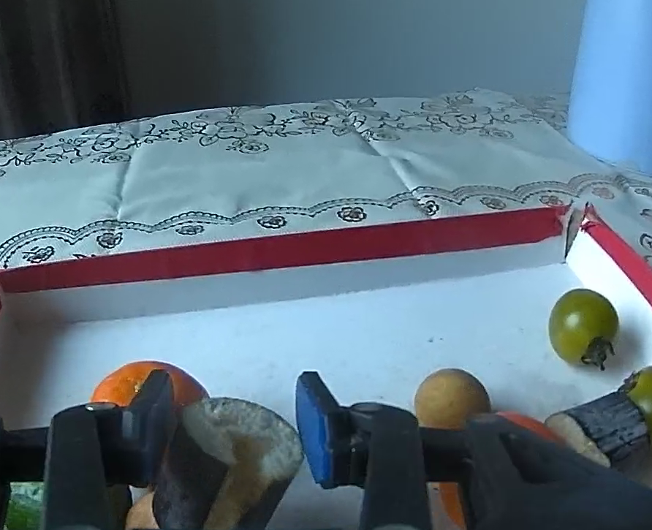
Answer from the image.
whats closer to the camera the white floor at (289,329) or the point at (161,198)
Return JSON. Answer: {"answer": "white floor at (289,329)"}
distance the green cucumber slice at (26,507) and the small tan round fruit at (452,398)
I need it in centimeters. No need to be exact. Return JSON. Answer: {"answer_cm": 15}
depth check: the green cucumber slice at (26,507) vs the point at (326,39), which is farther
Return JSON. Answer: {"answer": "point at (326,39)"}
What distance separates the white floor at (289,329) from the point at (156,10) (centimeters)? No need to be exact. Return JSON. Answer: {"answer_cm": 108}
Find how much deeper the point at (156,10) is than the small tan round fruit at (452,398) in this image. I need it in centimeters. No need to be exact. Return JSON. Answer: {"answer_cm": 89}
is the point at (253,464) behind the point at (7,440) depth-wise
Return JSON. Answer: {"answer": true}
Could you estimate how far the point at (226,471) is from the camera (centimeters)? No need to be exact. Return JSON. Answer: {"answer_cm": 12}
